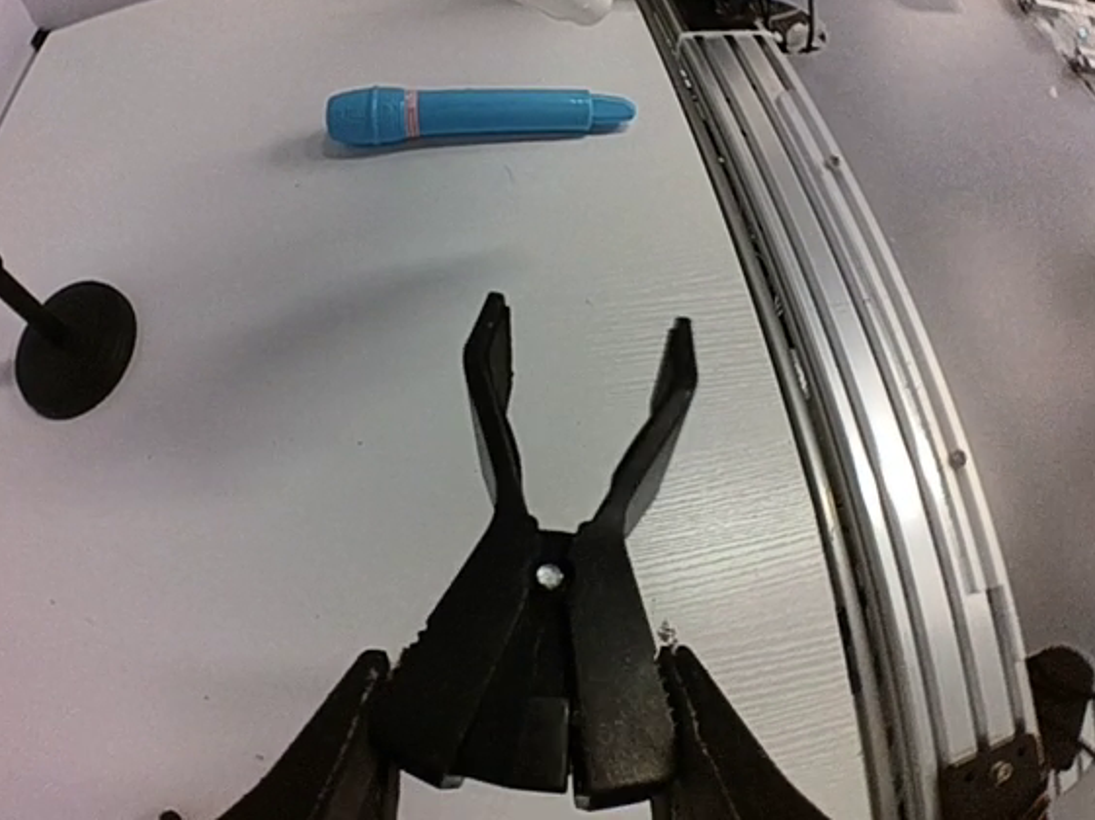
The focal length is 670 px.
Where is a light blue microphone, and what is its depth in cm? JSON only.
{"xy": [477, 116], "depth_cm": 47.7}
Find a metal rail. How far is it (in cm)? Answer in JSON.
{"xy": [838, 371], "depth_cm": 38.8}
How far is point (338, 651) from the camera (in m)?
0.328
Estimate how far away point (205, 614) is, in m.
0.336
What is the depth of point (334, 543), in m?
0.356
